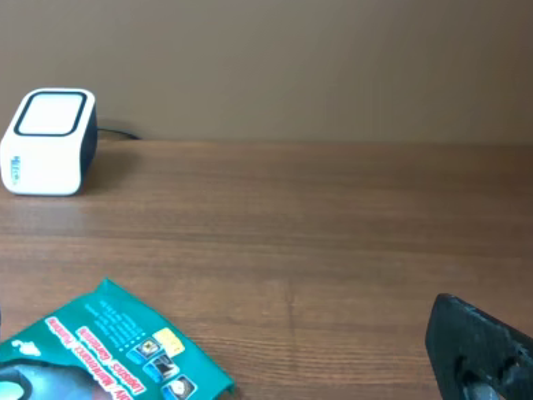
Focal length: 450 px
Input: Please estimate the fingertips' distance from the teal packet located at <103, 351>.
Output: I estimate 0.221 metres.
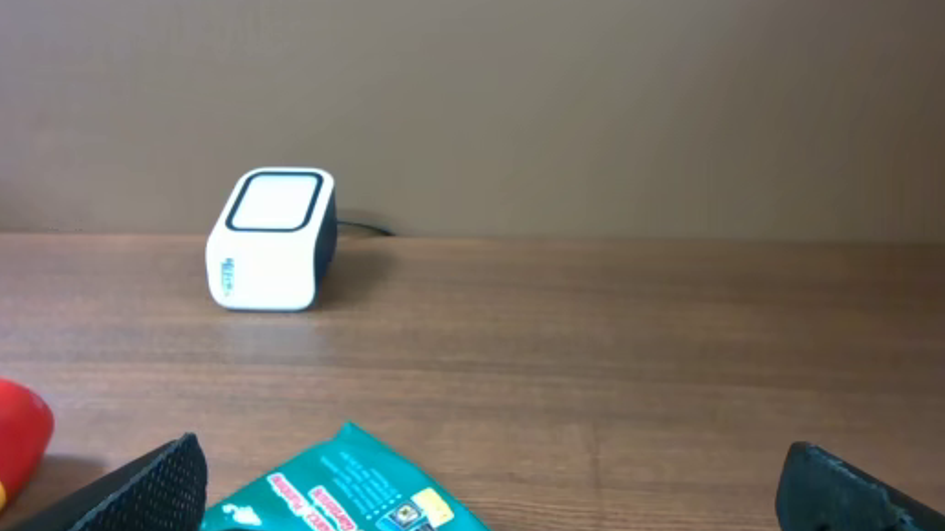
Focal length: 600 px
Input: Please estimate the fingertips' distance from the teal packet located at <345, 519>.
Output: I estimate 0.221 metres.
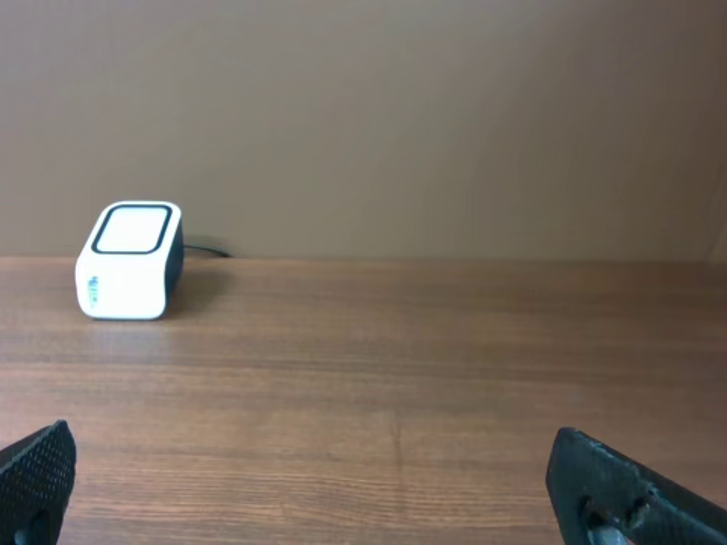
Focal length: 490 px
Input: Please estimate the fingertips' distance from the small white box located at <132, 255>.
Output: I estimate 0.435 metres.
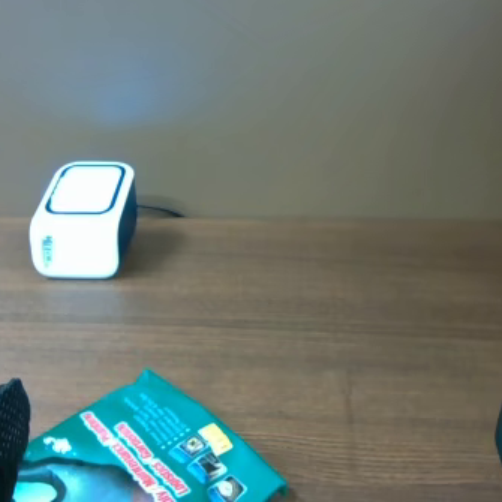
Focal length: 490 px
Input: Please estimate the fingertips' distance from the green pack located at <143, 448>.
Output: I estimate 0.217 metres.
